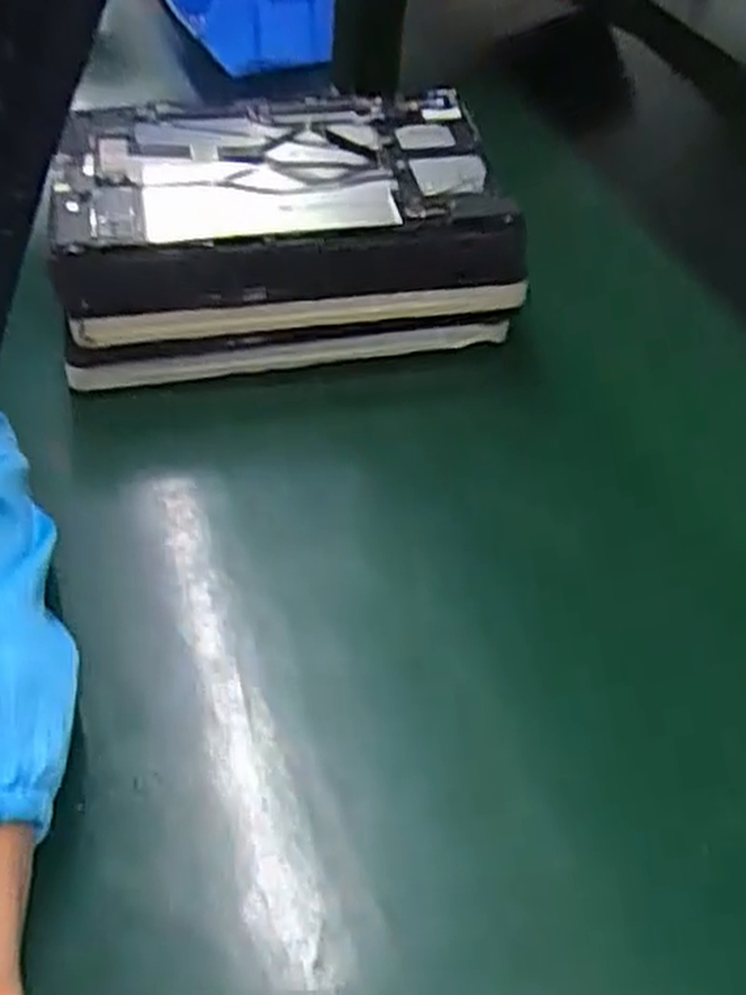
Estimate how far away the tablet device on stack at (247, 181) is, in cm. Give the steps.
Edges: (51, 182), (482, 155)
Physical size ≈ 24.4 cm
Size in the image = sqrt((482 - 51)^2 + (182 - 155)^2) = 432 px
Focal length ≈ 980 px
Depth = focal length * physical size / size in the image = 980 * 24.4 / 432 = 55.4 cm
